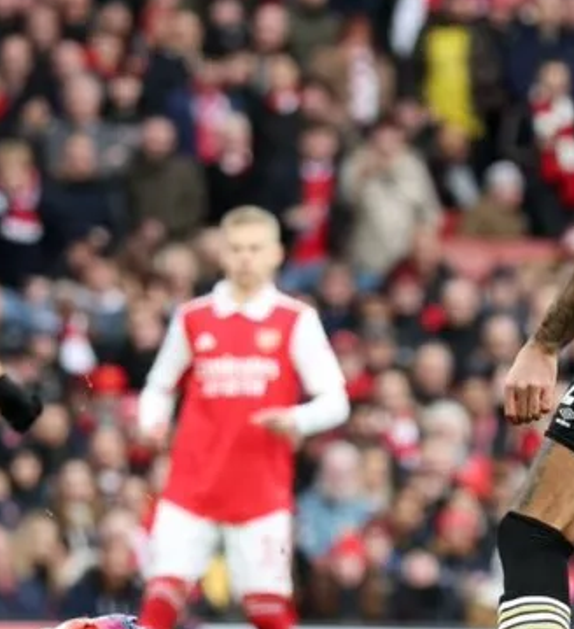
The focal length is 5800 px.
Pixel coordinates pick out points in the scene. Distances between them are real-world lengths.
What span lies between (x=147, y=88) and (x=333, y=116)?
4.96 feet

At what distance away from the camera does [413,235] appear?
133 ft

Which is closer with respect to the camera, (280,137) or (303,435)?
(303,435)

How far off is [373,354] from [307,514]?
2.74 meters

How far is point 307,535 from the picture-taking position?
35.2 m

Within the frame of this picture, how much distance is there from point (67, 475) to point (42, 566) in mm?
684

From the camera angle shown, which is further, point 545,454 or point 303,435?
point 303,435

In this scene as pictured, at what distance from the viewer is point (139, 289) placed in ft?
125

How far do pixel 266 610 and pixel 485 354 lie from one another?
44.9ft

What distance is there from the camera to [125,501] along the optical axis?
110 feet

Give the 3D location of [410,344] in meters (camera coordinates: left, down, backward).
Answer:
(-0.83, 0.20, -39.06)

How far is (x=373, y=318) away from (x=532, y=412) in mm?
24291

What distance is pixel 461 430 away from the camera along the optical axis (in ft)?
121

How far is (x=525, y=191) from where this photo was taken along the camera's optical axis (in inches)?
1705

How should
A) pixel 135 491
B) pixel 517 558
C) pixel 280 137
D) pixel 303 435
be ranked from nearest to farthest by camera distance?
pixel 517 558 < pixel 303 435 < pixel 135 491 < pixel 280 137

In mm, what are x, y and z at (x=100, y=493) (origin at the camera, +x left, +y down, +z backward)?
(1092, 1046, -33997)

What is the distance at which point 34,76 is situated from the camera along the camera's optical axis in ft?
131

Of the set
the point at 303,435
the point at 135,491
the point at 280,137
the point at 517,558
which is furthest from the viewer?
the point at 280,137

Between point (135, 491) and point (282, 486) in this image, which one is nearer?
point (282, 486)

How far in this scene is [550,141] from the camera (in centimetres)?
4260

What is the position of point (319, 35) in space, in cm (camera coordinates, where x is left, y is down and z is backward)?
(-24, -207, -4310)

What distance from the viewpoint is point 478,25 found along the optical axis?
144ft

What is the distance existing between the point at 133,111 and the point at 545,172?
3.85 metres
